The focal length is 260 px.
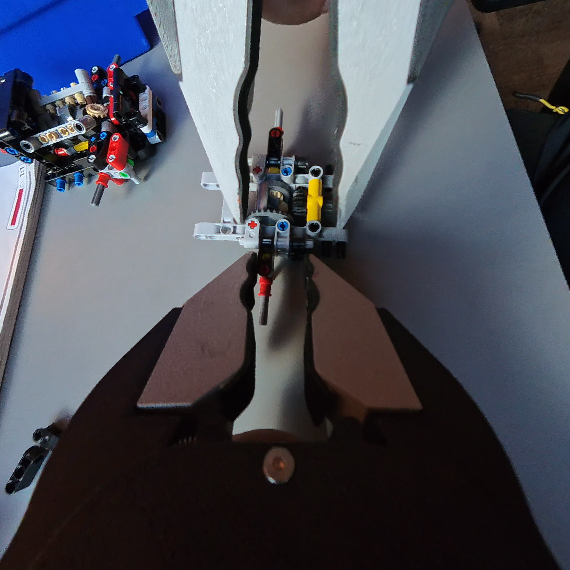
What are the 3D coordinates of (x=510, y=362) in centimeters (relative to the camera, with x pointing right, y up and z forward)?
(10.9, -3.7, 13.0)

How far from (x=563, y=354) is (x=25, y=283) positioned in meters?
0.323

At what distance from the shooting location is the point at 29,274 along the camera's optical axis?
0.187m

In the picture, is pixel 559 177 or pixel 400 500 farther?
pixel 559 177

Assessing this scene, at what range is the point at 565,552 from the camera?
0.110m

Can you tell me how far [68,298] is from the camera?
0.177 meters

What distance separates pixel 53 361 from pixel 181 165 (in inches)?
6.10

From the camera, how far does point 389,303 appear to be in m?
0.145

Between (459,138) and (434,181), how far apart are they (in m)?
0.033

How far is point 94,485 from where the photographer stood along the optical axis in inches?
1.99

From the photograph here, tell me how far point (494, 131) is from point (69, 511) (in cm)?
23.9

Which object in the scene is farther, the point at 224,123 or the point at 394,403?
the point at 224,123

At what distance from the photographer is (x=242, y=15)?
8.3 cm

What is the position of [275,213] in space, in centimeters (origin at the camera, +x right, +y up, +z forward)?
(-0.5, 3.7, 13.6)

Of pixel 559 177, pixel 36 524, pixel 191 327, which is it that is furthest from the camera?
pixel 559 177

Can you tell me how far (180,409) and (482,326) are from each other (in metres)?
0.144

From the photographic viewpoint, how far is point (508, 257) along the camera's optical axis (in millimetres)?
141

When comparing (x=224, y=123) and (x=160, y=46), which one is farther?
(x=160, y=46)

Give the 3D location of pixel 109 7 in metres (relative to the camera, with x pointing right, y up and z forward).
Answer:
(-0.130, 0.205, 0.190)

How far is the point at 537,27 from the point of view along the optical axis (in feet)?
3.115

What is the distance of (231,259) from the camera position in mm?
166

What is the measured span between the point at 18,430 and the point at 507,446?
265mm

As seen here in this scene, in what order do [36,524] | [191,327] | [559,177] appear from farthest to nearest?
1. [559,177]
2. [191,327]
3. [36,524]
